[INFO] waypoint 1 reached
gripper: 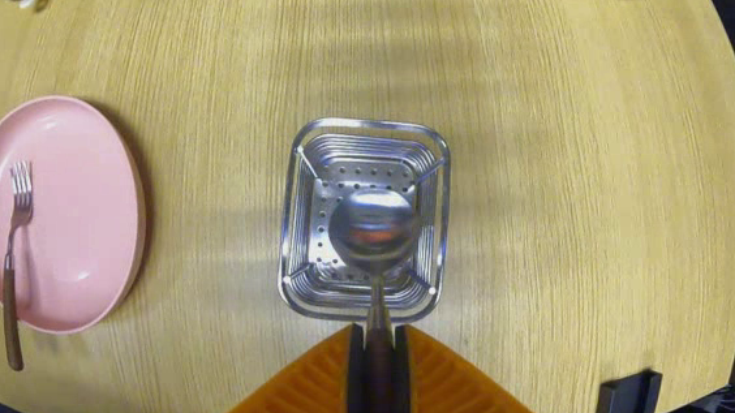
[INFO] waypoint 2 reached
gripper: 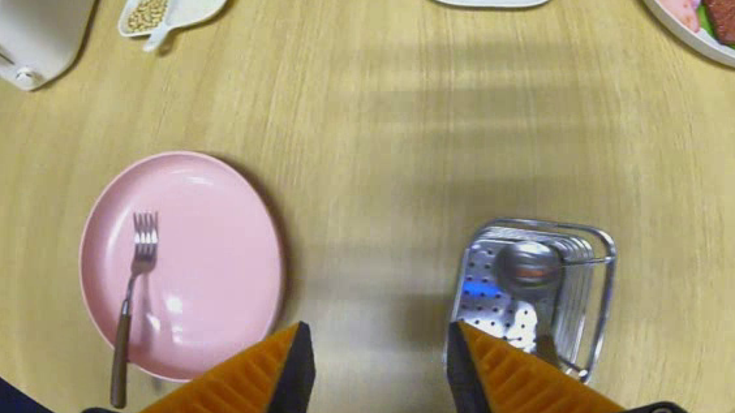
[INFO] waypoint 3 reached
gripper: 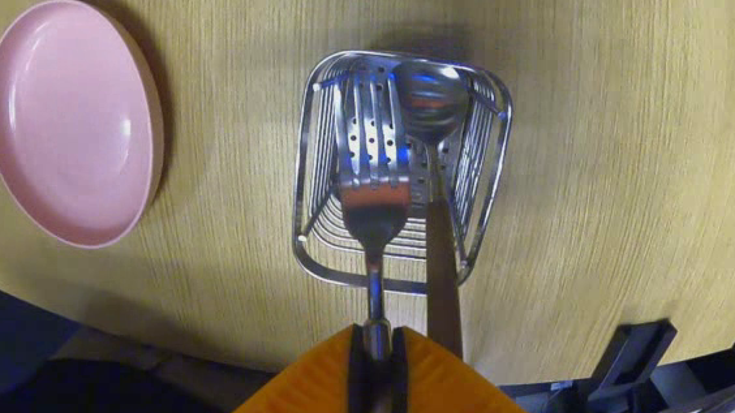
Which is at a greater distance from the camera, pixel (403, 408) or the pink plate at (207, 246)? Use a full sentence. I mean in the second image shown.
Comparing how far pixel (403, 408) and the pink plate at (207, 246) are from the camera, the farther is the pink plate at (207, 246).

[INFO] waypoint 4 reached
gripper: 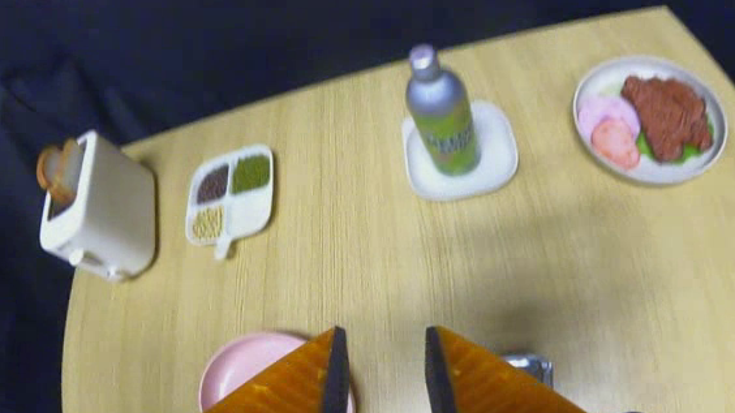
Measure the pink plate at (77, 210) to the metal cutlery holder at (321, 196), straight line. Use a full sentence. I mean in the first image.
The 3D distance between the pink plate at (77, 210) and the metal cutlery holder at (321, 196) comes to 20.3cm.

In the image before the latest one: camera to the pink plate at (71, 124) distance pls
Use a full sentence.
Measured from the camera, the pink plate at (71, 124) is 27.5cm away.

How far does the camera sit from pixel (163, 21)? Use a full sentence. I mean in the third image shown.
Looking through the camera, pixel (163, 21) is about 24.0cm away.

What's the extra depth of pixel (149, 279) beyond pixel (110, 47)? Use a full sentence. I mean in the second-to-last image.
With pixel (110, 47) set to zero depth, pixel (149, 279) sits at 9.6cm.

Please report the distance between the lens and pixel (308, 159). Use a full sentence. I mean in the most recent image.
In camera coordinates, pixel (308, 159) has a depth of 58.6cm.

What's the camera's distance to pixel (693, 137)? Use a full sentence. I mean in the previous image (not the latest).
Along the camera's viewing axis, pixel (693, 137) is 22.6cm out.

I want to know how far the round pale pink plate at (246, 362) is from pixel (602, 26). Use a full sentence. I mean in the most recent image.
The distance from the round pale pink plate at (246, 362) to pixel (602, 26) is 71.7cm.

